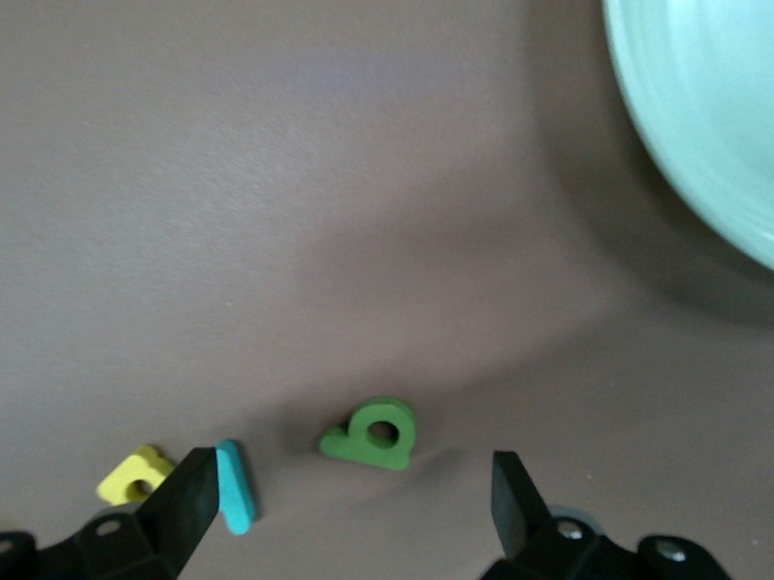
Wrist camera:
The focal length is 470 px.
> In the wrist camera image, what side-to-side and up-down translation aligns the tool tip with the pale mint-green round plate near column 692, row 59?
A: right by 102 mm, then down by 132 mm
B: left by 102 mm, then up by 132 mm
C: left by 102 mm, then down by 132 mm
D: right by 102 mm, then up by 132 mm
D: right by 102 mm, then up by 132 mm
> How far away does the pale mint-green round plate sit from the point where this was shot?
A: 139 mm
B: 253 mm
A: 139 mm
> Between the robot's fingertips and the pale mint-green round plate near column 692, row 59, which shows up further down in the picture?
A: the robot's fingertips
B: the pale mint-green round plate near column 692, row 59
A: the robot's fingertips
